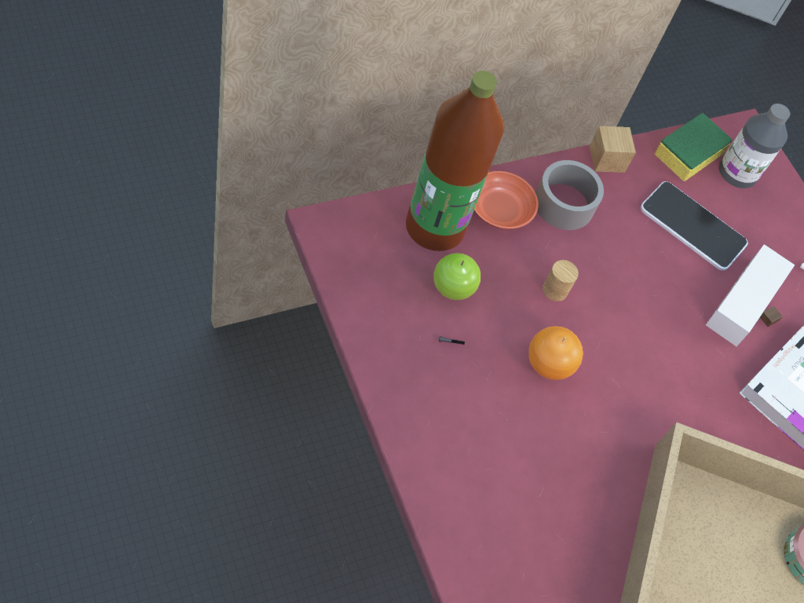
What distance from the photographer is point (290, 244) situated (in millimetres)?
2178

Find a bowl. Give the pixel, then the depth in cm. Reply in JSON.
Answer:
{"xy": [506, 201], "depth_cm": 163.3}

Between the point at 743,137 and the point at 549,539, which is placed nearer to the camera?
the point at 549,539

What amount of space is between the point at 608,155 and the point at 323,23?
18.72 inches

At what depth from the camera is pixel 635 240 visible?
164.0 centimetres

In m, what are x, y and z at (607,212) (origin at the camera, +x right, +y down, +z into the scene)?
(0.309, -0.134, 1.659)

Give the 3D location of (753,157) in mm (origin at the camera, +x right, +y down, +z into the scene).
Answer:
(532, -218, 1667)

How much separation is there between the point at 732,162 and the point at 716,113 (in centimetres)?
130.4

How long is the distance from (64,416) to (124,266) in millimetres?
370

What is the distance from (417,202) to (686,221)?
436 millimetres

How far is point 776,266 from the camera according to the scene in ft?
5.267

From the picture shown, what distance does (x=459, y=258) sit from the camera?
4.919 feet

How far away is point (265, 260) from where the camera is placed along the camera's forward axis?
2194 millimetres

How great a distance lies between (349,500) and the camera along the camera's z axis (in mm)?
2207

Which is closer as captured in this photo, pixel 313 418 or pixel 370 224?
pixel 370 224

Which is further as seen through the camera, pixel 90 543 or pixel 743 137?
pixel 90 543

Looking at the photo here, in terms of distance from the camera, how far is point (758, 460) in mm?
1397

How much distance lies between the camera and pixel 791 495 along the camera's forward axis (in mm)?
1439
